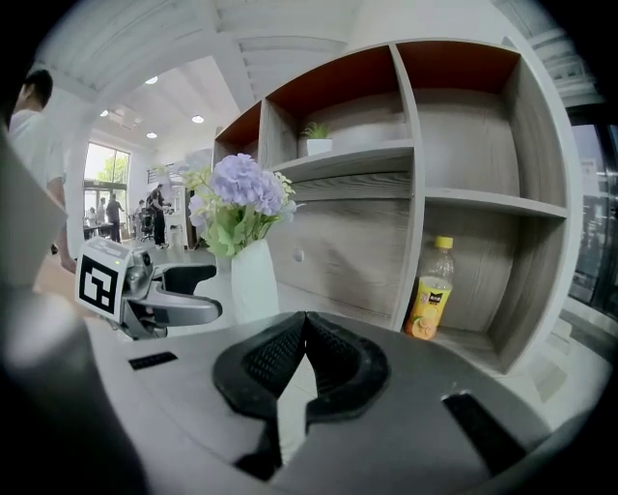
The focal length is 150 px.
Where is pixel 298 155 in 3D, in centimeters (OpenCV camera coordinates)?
(-3.4, -26.3, 38.4)

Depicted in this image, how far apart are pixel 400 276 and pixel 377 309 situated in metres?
0.104

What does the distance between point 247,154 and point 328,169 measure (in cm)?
43.3

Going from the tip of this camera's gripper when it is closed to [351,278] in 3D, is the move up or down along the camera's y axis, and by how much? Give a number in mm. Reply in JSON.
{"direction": "down", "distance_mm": 31}

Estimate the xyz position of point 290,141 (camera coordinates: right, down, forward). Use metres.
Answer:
(-0.057, -0.291, 0.356)

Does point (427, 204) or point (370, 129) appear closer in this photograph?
point (427, 204)

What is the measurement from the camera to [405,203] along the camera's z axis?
26.4cm

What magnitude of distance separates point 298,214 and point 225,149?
16.34 inches

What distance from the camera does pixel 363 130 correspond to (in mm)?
279

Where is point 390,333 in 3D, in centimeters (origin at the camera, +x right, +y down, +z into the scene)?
(4.7, 5.2, 7.3)

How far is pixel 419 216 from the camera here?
6.06 inches

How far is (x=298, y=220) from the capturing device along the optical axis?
16.80 inches

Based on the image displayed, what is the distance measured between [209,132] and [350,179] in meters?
4.657

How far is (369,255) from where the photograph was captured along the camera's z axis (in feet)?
1.071

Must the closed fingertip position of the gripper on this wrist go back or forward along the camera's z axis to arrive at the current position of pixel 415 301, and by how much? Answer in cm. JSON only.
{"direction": "forward", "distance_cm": 12.6}

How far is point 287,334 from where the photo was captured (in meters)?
0.082

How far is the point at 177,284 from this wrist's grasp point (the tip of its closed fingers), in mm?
210

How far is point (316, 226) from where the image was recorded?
39.7 cm

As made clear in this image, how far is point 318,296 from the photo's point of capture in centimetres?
42.9

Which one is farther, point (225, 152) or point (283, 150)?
point (225, 152)

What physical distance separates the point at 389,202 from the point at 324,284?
0.899ft

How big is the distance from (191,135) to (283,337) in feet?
17.037

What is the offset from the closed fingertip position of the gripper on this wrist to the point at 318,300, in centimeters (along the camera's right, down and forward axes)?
(2.9, 10.5, 30.3)

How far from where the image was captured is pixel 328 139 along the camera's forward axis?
24.6 cm

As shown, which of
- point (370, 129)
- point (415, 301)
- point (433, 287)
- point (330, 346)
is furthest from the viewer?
point (370, 129)

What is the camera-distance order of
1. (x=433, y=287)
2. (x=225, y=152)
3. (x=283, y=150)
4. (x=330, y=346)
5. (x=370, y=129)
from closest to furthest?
(x=330, y=346) → (x=433, y=287) → (x=370, y=129) → (x=283, y=150) → (x=225, y=152)

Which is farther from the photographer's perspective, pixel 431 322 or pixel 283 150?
pixel 283 150
